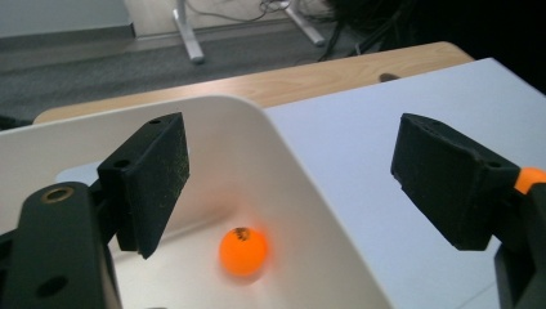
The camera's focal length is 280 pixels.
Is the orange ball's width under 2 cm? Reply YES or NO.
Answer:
NO
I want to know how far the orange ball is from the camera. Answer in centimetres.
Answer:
around 23.8 cm
